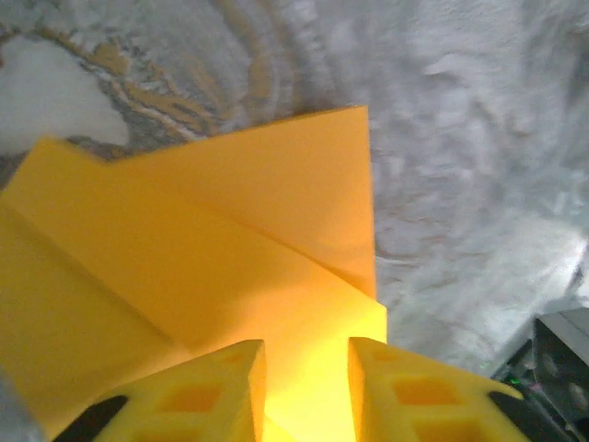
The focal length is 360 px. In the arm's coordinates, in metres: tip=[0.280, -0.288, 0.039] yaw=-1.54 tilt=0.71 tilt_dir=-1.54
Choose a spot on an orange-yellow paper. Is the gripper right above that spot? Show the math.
Orange-yellow paper: at (145, 262)
Going straight down, the gripper lands at: (258, 316)
Error right in the picture ≈ -0.027 m
Error up in the picture ≈ 0.029 m
Picture right, in the arm's axes = (cos(yaw), sin(yaw)) = (cos(-1.54), sin(-1.54)) = (0.031, -1.000)
Picture up, in the arm's axes = (-sin(yaw), cos(yaw)) = (1.000, 0.031)
Move = error right × picture right + error up × picture up = -0.027 × (0.031, -1.000) + 0.029 × (1.000, 0.031) = (0.028, 0.028) m
Target = tip + move = (0.280, -0.288) + (0.028, 0.028) = (0.308, -0.260) m
Length of the move = √(0.028² + 0.028²) = 0.040 m
Lined up (within 0.02 m)? 0.040 ≥ 0.02, so no
